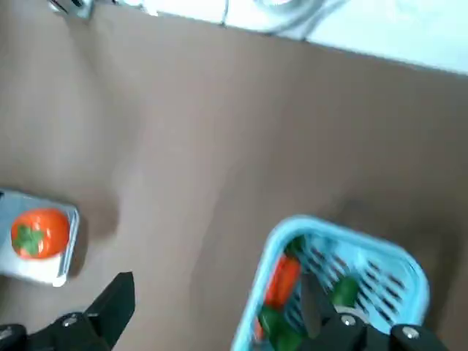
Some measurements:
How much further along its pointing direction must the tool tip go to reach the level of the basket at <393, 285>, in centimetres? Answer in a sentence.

Looking down the gripper's axis, the fingertips are behind the basket at <393, 285> by 22.0 centimetres.

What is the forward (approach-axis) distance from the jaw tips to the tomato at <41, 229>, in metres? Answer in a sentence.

Only counting the approach direction, the tomato at <41, 229> is forward of the fingertip plane by 0.282 metres.

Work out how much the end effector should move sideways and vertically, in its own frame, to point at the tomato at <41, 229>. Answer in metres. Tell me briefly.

Move 0.299 metres to the left and 0.063 metres down.

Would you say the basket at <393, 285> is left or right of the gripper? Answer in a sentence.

Relative to my fingers, the basket at <393, 285> is on my right.

